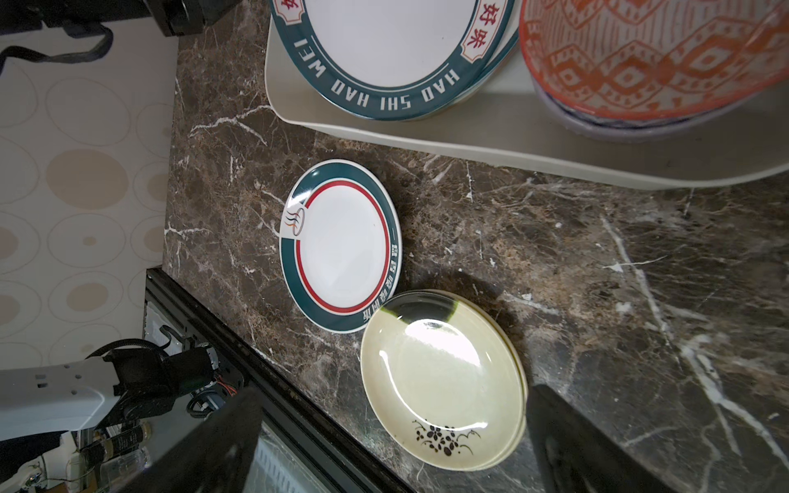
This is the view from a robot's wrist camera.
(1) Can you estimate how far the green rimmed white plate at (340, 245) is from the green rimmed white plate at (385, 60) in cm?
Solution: 18.3
